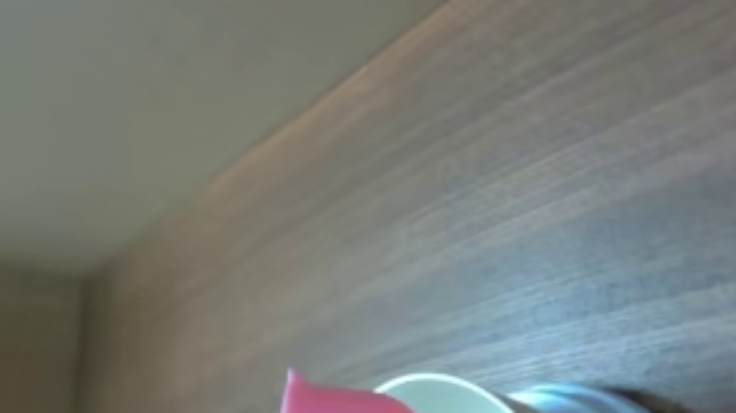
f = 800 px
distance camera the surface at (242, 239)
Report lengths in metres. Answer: 0.708 metres
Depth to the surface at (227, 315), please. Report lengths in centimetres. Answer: 70.8 centimetres
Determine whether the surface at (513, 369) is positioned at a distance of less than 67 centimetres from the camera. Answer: yep
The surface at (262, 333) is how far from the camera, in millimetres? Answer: 654 millimetres
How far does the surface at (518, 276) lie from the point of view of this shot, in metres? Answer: 0.444 metres
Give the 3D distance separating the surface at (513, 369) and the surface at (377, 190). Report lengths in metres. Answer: 0.175 metres
